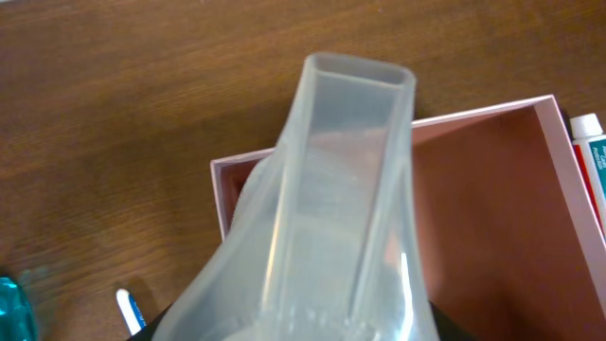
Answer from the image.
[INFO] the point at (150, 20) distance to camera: 265 millimetres.
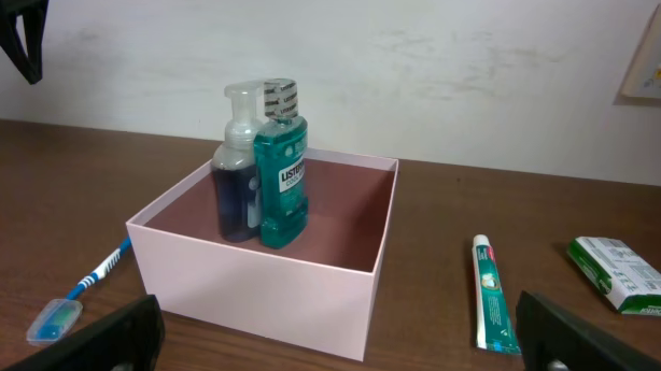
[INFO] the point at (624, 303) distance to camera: 318 millimetres.
